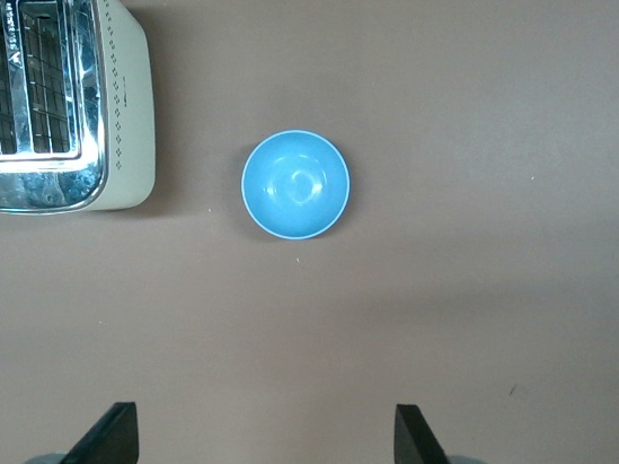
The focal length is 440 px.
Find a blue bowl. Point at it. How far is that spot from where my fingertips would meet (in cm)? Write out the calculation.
Where the fingertips would meet: at (265, 431), depth ≈ 16.4 cm
Blue bowl: at (295, 176), depth ≈ 56.7 cm
Ahead = object depth - fingertip depth = 56.7 - 16.4 = 40.3 cm
Right of the fingertips ≈ 1.4 cm
Down from the fingertips ≈ -17.7 cm
Straight-line distance = √(ahead² + right² + down²) = √(40.3² + 1.4² + (-17.7)²) = 44.0 cm
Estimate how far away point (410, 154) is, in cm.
58.2
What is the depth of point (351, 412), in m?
0.62
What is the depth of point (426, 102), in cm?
57.3
